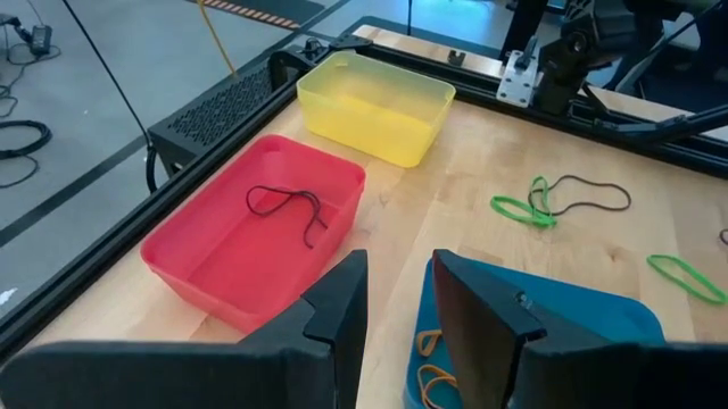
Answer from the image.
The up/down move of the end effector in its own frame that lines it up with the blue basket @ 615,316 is 13.4 cm down.
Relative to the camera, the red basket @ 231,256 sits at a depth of 36.9 cm.
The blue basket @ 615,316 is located 28.8 cm from the end effector's fingertips.
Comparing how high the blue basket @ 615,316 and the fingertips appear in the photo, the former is lower.
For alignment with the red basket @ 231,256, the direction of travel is left.
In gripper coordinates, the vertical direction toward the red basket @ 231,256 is down.
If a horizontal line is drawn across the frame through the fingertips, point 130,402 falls below it.
